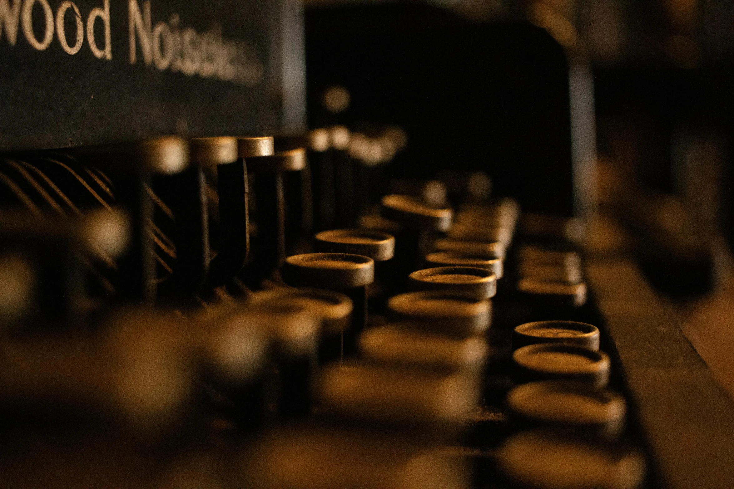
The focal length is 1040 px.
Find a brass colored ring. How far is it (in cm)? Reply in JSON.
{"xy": [313, 304], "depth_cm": 14.9}
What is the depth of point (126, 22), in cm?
18.0
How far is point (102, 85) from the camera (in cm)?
17.8
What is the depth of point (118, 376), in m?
0.108
